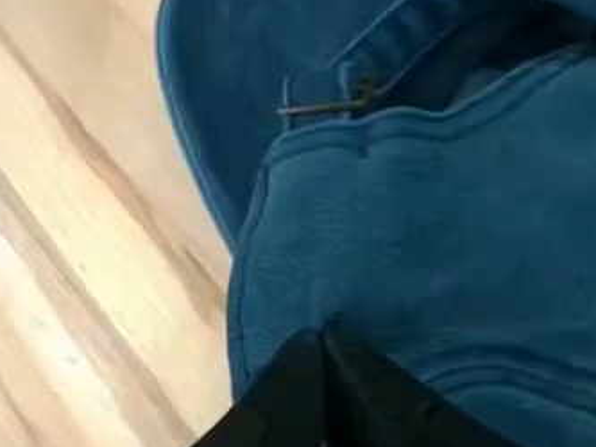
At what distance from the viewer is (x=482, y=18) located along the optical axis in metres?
0.159

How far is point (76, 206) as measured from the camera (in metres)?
0.241

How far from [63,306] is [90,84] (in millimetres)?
96

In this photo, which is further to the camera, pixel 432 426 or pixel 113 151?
pixel 113 151

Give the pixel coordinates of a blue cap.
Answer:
(544,231)

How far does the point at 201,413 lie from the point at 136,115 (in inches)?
4.70

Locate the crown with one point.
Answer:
(276, 283)

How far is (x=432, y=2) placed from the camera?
15.8 centimetres

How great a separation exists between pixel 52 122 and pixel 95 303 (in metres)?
0.082

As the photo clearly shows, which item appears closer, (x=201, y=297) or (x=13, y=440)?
(x=201, y=297)

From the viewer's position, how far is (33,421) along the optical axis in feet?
0.822

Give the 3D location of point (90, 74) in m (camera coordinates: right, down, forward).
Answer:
(-0.087, -0.063, 0.239)

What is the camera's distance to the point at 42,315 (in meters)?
0.249

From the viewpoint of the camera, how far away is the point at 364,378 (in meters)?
0.080

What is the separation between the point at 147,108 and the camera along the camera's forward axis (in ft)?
0.740

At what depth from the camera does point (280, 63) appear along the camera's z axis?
17.1 centimetres

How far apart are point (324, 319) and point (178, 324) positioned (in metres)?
0.116

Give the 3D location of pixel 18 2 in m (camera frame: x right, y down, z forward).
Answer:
(-0.128, -0.101, 0.258)

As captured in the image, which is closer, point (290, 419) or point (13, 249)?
point (290, 419)
